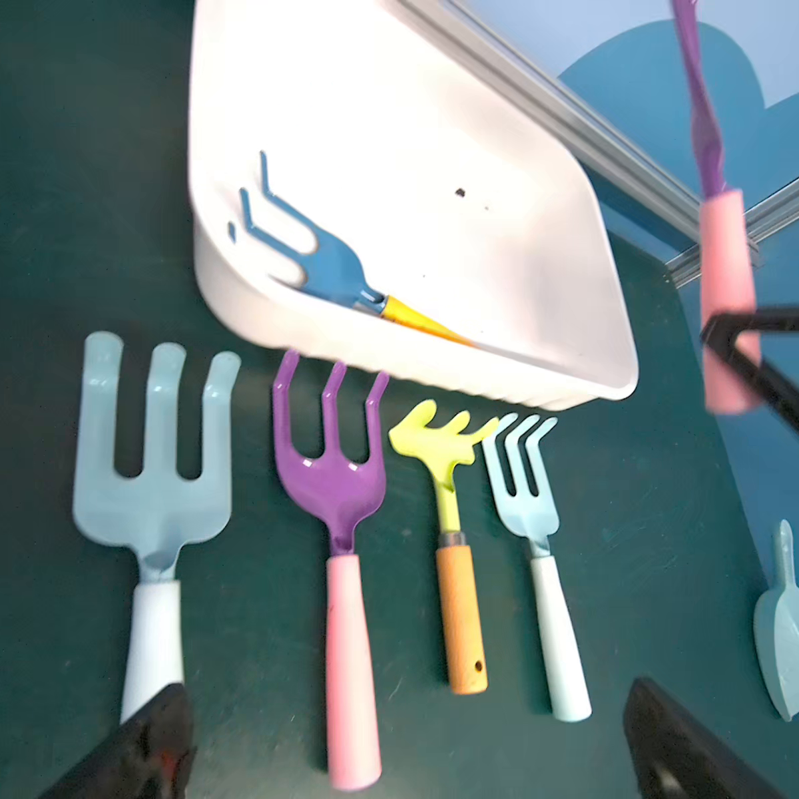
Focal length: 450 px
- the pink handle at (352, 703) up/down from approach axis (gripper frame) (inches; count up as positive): -4.7
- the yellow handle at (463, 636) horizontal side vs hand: right
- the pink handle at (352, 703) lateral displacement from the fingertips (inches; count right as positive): -1.1
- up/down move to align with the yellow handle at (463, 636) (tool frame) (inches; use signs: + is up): -5.2
